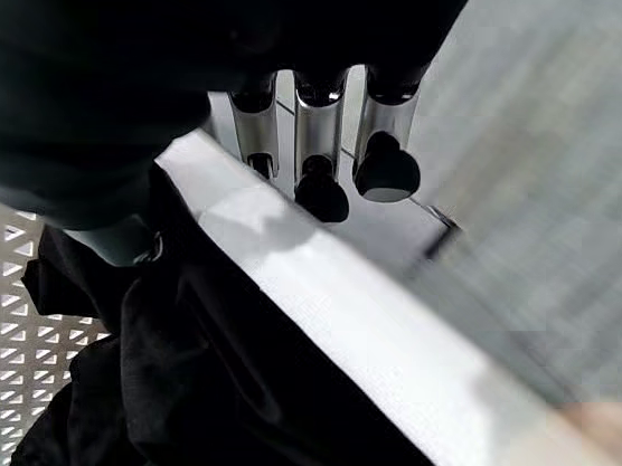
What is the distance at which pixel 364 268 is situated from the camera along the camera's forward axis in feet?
0.314

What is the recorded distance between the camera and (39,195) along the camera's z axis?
5.9 cm

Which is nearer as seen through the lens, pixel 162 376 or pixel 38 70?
pixel 38 70

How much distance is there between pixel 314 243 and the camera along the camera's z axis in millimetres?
99

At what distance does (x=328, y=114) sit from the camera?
0.115 m

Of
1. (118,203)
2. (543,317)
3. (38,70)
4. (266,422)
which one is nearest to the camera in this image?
(38,70)

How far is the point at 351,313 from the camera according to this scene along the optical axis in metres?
0.092

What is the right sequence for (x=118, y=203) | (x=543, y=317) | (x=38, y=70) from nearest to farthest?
(x=38, y=70)
(x=118, y=203)
(x=543, y=317)

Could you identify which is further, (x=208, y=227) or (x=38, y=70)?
(x=208, y=227)

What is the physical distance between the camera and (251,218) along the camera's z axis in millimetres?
106

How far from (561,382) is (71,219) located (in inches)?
34.46

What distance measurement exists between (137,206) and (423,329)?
7.5 cm

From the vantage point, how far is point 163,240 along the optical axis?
103mm

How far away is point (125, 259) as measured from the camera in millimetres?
90

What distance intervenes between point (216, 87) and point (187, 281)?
2.55 inches

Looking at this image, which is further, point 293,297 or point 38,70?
point 293,297

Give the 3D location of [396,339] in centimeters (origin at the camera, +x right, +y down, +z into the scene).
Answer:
(2.1, 2.6, 8.8)

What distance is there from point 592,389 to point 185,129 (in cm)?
87.4

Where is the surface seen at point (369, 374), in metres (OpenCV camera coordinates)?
(0.015, 0.036, 0.088)

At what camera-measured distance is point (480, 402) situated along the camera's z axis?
0.080 m

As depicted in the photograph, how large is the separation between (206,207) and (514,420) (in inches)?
3.83

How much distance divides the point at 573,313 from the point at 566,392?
0.157 m

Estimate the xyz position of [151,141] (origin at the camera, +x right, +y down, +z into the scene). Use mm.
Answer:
(-29, -17, 62)
